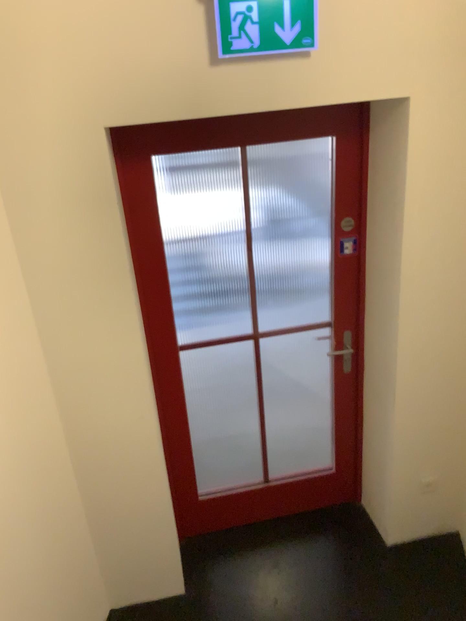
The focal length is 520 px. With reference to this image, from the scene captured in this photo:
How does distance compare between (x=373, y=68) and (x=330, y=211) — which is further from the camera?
(x=330, y=211)

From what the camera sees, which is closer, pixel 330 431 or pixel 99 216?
pixel 99 216

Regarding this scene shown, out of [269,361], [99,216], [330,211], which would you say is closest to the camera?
[99,216]

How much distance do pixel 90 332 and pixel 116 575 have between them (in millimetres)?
1211

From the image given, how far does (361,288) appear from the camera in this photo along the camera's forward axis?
2.40 metres

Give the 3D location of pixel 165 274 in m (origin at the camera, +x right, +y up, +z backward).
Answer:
(-0.30, 0.15, -2.26)

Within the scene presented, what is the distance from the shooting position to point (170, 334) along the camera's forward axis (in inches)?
93.0

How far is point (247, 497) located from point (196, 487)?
0.31m

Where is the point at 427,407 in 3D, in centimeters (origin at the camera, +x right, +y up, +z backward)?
(87, -44, -235)

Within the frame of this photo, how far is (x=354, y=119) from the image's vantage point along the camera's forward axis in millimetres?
2102

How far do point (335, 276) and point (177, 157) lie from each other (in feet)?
2.87

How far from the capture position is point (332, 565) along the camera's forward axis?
8.44ft

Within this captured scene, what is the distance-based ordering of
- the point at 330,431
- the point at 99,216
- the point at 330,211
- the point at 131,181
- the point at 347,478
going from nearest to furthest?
the point at 99,216
the point at 131,181
the point at 330,211
the point at 347,478
the point at 330,431

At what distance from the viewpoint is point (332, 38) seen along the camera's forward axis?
1.66 metres

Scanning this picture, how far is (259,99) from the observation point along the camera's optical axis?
1692 millimetres

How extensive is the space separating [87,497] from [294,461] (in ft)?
5.16

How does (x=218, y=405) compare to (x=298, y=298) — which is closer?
(x=298, y=298)

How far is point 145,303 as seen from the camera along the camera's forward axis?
2.23 meters

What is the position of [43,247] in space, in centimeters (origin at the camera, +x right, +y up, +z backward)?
(-63, 20, -174)

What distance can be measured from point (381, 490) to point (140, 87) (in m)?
2.08

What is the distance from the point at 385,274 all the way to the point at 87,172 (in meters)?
1.22

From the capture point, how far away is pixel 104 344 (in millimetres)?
1920

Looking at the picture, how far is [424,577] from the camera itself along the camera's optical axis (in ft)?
8.10
